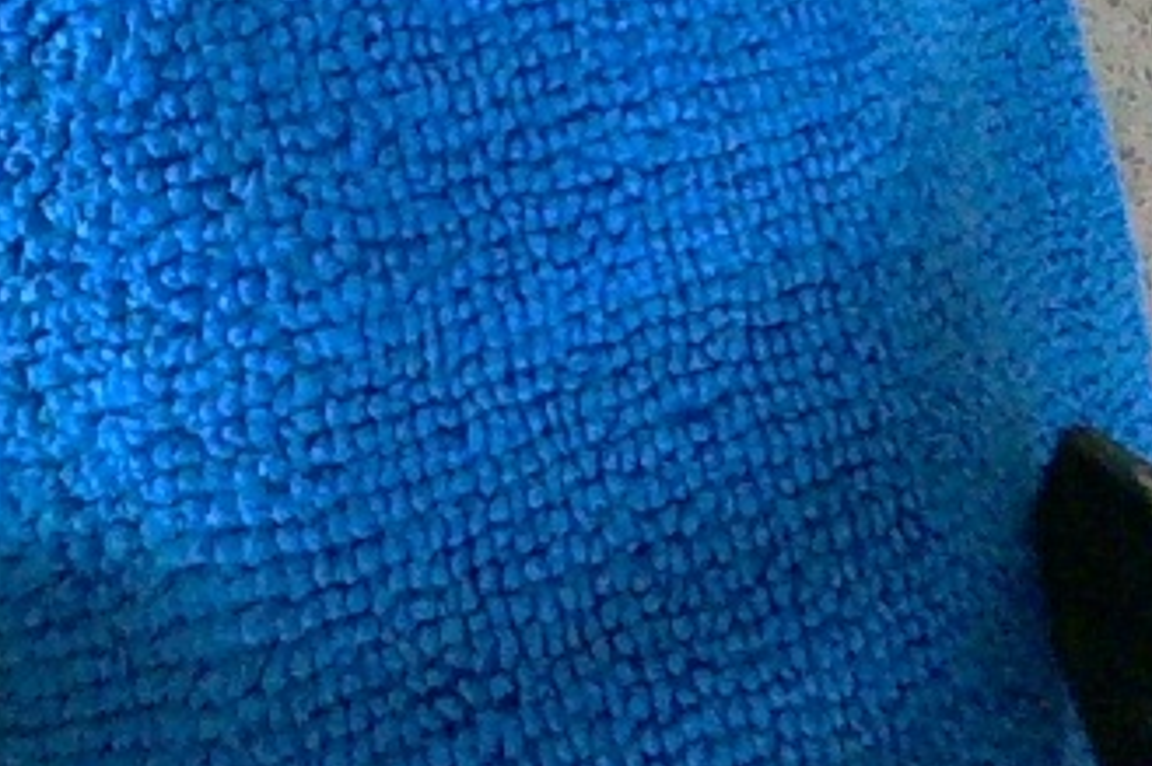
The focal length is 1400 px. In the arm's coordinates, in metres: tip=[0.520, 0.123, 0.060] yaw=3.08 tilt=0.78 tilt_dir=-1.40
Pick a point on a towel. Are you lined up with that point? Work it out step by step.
Towel: at (449, 99)
Spot straight below the gripper: (499, 479)
Gap right in the image ≈ 0.000 m
Gap up in the image ≈ 0.021 m
Image right, in the arm's axes = (cos(yaw), sin(yaw)) = (cos(3.08), sin(3.08)) = (-0.998, 0.062)
Image up, in the arm's axes = (-sin(yaw), cos(yaw)) = (-0.062, -0.998)
Move = gap right * image right + gap up * image up = 0.000 * (-0.998, 0.062) + 0.021 * (-0.062, -0.998) = (-0.001, -0.021) m
Target = tip + move = (0.520, 0.123) + (-0.001, -0.021) = (0.519, 0.102) m
Length of the move = sqrt((-0.001)^2 + (-0.021)^2) = 0.021 m
Lined up (within 0.02 m)? 0.021 >= 0.02, so no
